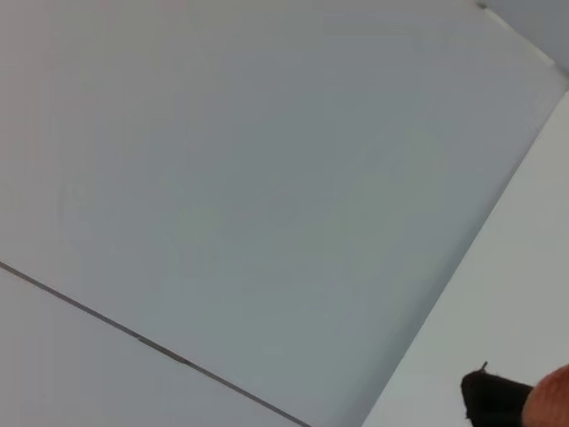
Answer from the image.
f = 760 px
<question>Estimate how far from the lens the surface at <18, 392> is.</question>
<answer>64.3 centimeters</answer>
<question>Estimate the real-world distance between the surface at <35, 286> and the surface at <369, 97>.</question>
<answer>32.8 centimeters</answer>
<question>How far is the surface at <35, 286> from me, looking through this camera?</question>
<answer>63.9 centimeters</answer>
